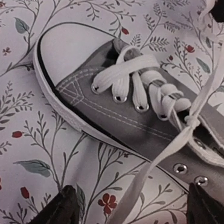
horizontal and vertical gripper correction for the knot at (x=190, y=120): Right 3.3 cm; up 2.3 cm
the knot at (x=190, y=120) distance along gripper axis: 3.4 cm
